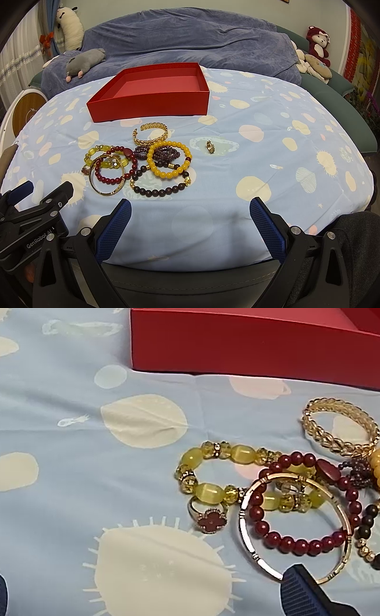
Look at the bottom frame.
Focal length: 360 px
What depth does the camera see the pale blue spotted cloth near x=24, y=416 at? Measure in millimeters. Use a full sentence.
In camera coordinates, the pale blue spotted cloth near x=24, y=416 has a depth of 216mm.
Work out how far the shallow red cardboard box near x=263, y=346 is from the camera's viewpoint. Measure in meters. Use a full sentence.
Relative to the camera, the shallow red cardboard box near x=263, y=346 sits at a depth of 0.242m.
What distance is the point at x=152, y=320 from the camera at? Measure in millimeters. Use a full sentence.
The depth of the point at x=152, y=320 is 223mm.
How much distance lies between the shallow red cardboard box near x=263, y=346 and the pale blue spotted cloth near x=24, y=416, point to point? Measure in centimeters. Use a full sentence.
Taking depth into account, the shallow red cardboard box near x=263, y=346 and the pale blue spotted cloth near x=24, y=416 are 17.1cm apart.
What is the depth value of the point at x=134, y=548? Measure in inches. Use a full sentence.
The camera is separated from the point at x=134, y=548 by 6.4in.
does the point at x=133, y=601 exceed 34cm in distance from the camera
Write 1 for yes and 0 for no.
0
